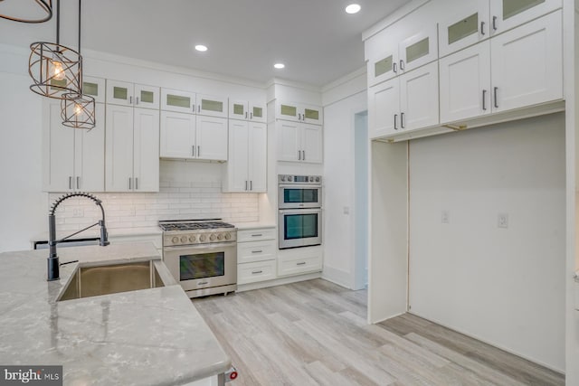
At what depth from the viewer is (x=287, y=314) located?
3430mm

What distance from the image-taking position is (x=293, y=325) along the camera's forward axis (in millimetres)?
3119

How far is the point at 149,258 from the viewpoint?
2.09 m

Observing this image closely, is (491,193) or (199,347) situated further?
(491,193)

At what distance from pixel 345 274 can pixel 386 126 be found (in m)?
2.30

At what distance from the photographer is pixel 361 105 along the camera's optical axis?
13.6 ft

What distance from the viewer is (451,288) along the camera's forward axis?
3.00m

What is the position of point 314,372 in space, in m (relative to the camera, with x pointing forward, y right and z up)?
(2.31, 0.19, -1.35)

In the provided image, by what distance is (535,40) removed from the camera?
1.95 metres

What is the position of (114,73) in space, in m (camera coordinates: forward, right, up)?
(3.72, -2.12, 1.45)

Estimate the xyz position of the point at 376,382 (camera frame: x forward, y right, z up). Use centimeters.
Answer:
(218, 62, -135)

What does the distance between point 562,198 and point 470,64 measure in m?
1.18

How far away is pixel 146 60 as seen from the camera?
385 cm

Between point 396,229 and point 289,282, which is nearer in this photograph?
point 396,229

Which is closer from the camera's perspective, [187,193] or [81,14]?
[81,14]

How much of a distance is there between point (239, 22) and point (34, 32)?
214 cm

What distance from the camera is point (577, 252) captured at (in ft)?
6.03

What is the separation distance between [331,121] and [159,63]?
250 cm

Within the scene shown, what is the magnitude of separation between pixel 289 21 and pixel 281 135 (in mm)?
1717

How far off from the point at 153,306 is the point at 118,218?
322cm

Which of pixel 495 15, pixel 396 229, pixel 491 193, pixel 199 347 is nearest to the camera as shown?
pixel 199 347

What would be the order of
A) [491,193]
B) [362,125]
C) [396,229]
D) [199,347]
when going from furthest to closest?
[362,125], [396,229], [491,193], [199,347]

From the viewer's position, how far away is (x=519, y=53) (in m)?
2.02
